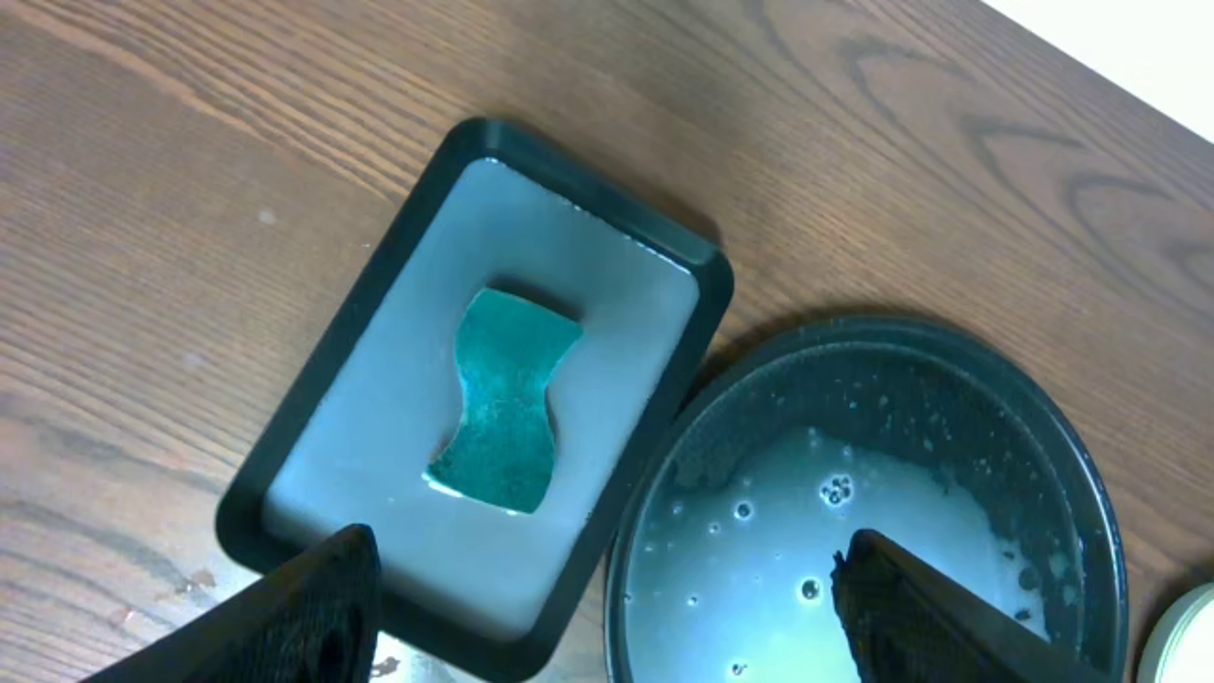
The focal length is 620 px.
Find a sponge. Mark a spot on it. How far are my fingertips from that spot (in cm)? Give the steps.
Where the fingertips would meet: pixel (604, 560), depth ~ 9.5 cm
Sponge: pixel (496, 463), depth ~ 34.7 cm
Forward = object depth - fingertip depth = 34.7 - 9.5 = 25.2 cm
Right of the fingertips ~ -6.3 cm
Down from the fingertips ~ 3.5 cm
Straight-line distance = sqrt(forward**2 + right**2 + down**2) = sqrt(25.2**2 + (-6.3)**2 + 3.5**2) = 26.2 cm
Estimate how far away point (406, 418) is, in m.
0.362
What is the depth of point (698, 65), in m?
0.419
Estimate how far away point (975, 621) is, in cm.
6.6
